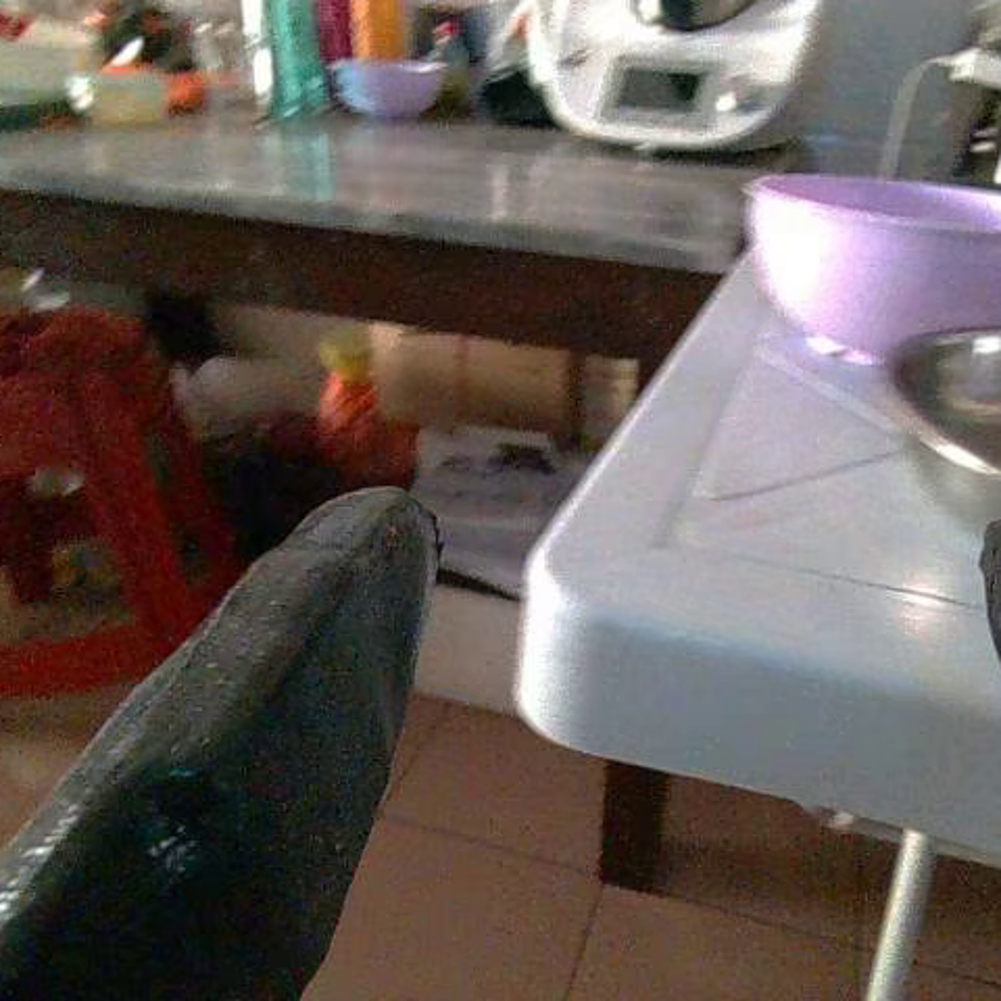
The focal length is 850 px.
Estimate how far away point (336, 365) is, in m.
1.279
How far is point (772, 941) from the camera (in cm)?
87.7
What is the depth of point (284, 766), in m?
0.063
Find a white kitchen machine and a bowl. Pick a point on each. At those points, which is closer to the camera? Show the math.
White kitchen machine: at (653, 74), depth ≈ 88.8 cm
Bowl: at (384, 88), depth ≈ 103.9 cm
Compare the depths: 88.8 < 103.9
Closer to the camera: white kitchen machine
